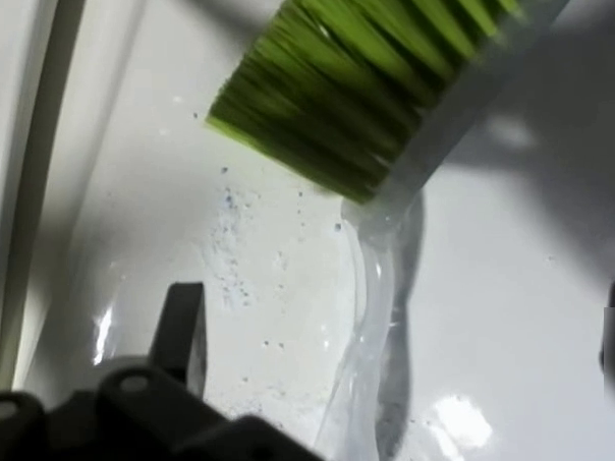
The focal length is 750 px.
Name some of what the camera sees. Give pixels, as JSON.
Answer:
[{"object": "clear handle", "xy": [371, 335]}]

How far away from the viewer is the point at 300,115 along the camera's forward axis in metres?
0.196

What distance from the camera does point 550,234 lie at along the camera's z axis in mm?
255

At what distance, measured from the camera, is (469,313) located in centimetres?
25.8

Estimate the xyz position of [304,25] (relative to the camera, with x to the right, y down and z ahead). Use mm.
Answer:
(-1, -53, 192)

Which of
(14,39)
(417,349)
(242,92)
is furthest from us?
(417,349)

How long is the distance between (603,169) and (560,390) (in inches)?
3.12

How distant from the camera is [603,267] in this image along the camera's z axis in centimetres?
26.2

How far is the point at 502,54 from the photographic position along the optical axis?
200mm

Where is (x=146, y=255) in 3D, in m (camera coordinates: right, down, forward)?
(-0.051, 0.008, 0.235)

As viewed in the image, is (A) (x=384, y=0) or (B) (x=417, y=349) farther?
(B) (x=417, y=349)

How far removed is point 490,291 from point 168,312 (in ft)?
0.482

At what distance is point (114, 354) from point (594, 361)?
16.6 cm

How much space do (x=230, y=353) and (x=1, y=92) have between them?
111 mm

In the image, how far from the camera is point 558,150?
248mm

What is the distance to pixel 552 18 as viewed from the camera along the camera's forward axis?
7.80 inches

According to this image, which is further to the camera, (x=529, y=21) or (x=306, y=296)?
(x=306, y=296)

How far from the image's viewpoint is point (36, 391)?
9.72 inches
